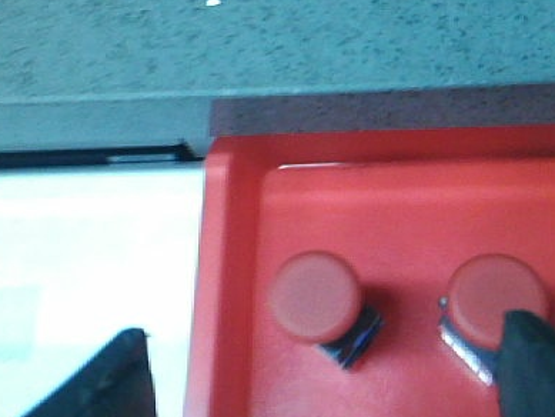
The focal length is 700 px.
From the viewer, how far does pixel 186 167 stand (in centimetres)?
39.6

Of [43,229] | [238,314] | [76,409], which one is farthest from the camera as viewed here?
[43,229]

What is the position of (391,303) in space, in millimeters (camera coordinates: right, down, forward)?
(57, 47, 347)

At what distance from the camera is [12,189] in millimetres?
413

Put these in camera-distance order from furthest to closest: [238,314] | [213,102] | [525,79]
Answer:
[238,314], [213,102], [525,79]

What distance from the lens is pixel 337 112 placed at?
30.6 centimetres

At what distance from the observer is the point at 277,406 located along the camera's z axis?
34.2 cm

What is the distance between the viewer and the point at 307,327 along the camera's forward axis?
0.275m

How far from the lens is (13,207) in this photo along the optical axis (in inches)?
16.08

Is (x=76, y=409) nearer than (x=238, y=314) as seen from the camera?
Yes

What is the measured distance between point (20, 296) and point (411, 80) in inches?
9.46

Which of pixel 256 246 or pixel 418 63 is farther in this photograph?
pixel 256 246

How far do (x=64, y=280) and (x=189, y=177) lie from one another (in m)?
0.085

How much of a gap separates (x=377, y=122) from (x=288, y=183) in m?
0.081

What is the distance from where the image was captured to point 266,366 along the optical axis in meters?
0.350

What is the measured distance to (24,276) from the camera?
392 mm

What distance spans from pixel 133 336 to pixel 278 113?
21.1 centimetres

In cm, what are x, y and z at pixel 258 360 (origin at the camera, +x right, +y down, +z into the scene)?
(-0.9, 7.5, 35.1)

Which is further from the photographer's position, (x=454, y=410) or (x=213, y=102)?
(x=454, y=410)

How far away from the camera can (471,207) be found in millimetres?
354

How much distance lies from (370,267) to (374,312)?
0.117ft

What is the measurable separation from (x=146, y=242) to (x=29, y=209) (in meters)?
0.074

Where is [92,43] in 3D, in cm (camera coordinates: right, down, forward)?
(-8.3, -7.5, 32.1)
